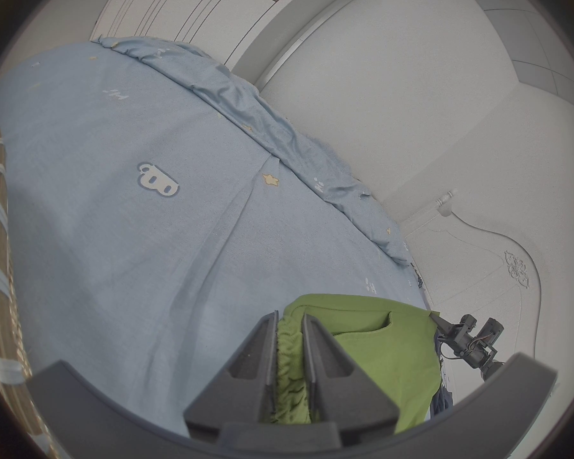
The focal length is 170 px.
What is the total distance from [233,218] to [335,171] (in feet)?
1.398

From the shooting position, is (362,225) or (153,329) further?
(362,225)

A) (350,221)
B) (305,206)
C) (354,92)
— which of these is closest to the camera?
(305,206)

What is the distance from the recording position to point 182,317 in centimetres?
9.5

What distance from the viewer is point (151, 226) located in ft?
0.373

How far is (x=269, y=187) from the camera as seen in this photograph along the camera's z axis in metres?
0.277

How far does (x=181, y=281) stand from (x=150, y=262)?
0.027 meters

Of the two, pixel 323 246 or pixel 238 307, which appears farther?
pixel 323 246

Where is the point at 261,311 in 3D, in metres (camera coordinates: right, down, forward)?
(-0.023, 0.074, 0.139)

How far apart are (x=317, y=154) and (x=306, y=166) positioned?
6.5 cm

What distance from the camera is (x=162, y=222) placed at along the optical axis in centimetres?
12.2

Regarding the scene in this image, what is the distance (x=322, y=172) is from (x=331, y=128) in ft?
3.500

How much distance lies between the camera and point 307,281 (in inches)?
8.02

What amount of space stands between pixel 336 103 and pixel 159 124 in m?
1.361

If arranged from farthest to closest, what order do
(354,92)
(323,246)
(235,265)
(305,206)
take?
(354,92)
(305,206)
(323,246)
(235,265)

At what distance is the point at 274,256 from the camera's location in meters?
0.192

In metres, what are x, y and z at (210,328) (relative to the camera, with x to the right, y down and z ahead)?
(-0.056, 0.072, 0.103)

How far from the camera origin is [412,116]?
3.345 ft

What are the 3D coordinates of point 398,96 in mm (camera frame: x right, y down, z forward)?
(901, -1082, 953)

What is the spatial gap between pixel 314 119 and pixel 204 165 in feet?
4.312

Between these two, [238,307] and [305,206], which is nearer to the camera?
[238,307]

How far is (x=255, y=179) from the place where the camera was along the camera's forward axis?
0.855ft

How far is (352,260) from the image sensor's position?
33.4 centimetres
